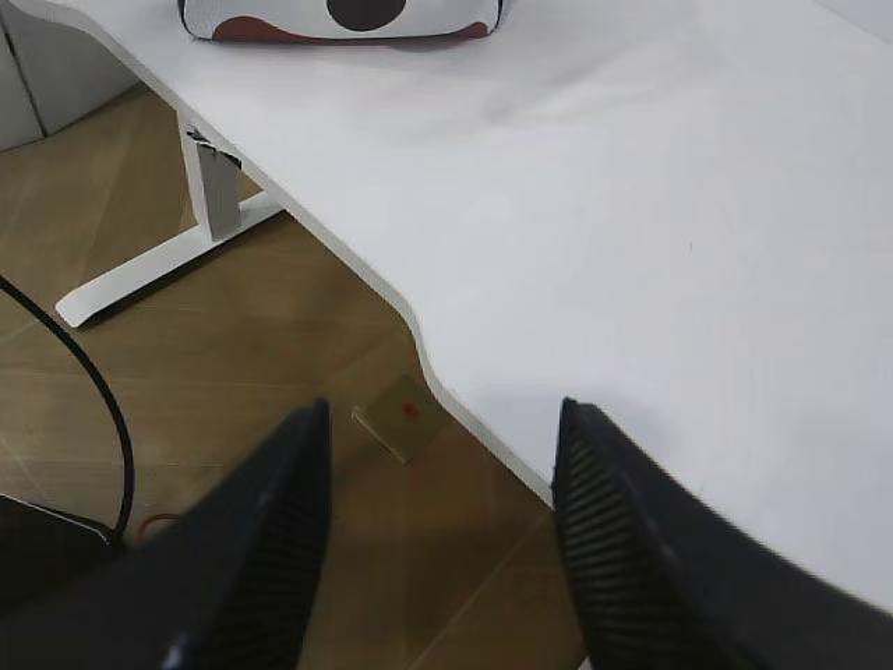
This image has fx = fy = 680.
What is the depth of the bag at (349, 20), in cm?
49.7
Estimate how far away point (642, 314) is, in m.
0.405
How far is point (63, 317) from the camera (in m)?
1.267
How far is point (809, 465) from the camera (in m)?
0.364
